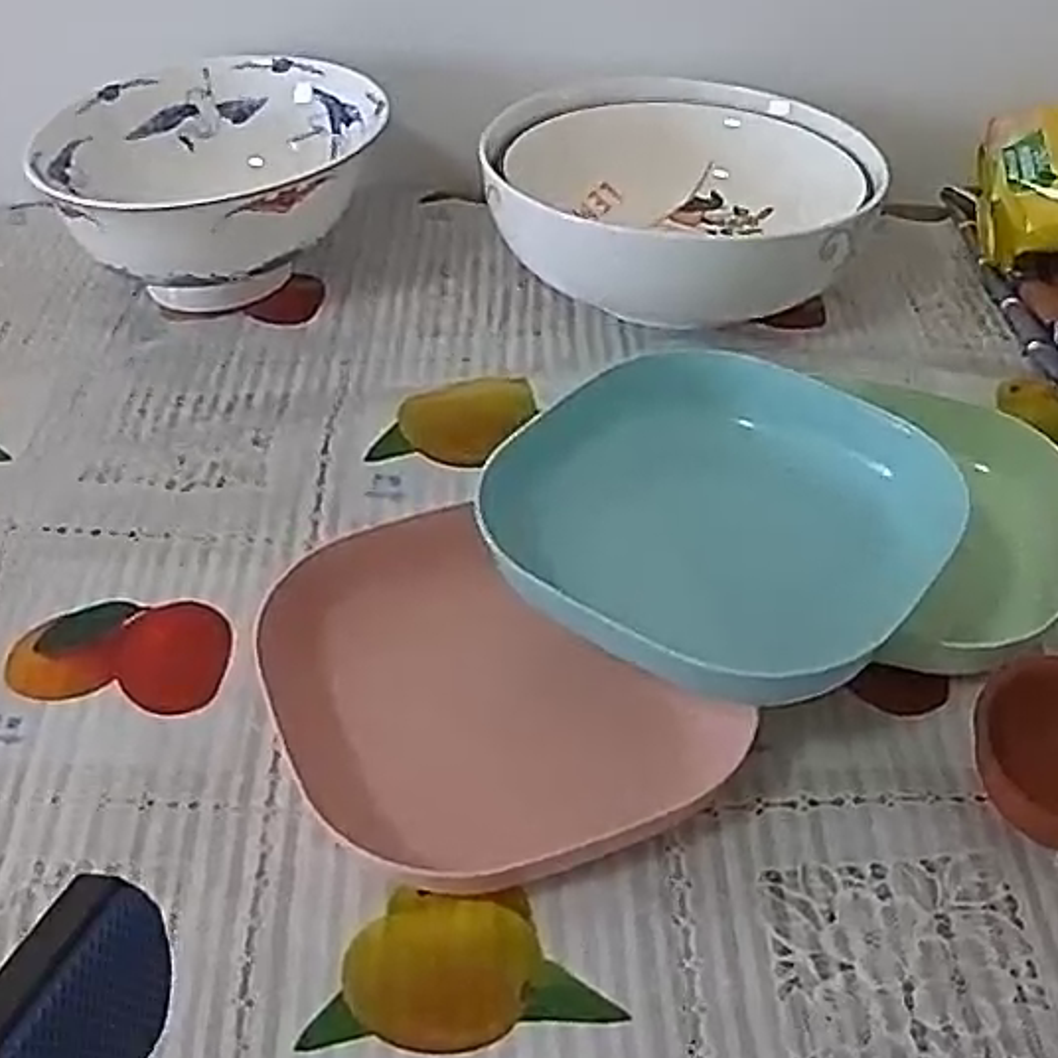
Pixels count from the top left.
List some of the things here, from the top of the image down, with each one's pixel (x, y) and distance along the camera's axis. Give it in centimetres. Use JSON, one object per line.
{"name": "blue floral white bowl", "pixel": [204, 184], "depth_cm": 59.4}
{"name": "large white bowl", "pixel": [660, 277], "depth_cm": 50.9}
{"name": "blue plate", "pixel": [723, 526], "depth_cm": 41.0}
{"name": "pink plate", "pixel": [449, 733], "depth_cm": 37.3}

